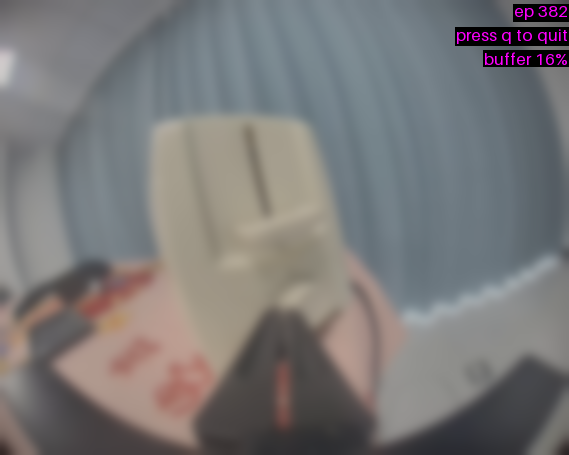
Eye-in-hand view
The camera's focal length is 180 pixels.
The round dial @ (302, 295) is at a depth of ten centimetres.
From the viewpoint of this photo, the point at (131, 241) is one hundred twenty-seven centimetres away.
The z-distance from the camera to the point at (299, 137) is twelve centimetres.
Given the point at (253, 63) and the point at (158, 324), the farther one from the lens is the point at (253, 63).
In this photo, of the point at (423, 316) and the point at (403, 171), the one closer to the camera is the point at (403, 171).
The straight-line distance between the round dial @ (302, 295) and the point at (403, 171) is ninety centimetres.
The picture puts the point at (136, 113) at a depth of ninety-six centimetres.
